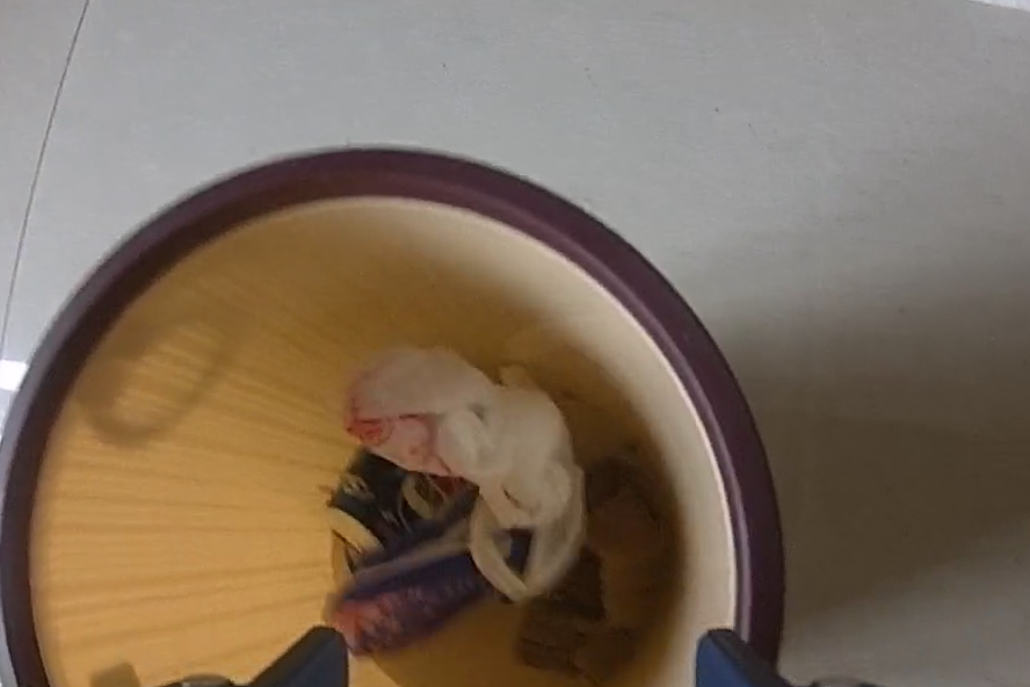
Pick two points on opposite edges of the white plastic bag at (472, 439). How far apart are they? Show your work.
Actual size: about 12.5 cm
Edge pixels: (390, 352), (578, 552)
Apparent size = sqrt((578 - 390)^2 + (552 - 352)^2) = 274 px
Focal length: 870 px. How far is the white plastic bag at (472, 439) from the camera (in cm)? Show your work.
Distance = focal length * actual size / apparent size = 870 * 12.5 / 274 = 39.7 cm
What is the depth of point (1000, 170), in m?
0.452
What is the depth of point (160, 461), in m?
0.312
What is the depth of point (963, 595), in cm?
43.3
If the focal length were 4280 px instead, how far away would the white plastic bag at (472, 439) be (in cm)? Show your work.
Distance = focal length * actual size / apparent size = 4280 * 12.5 / 274 = 195.3 cm
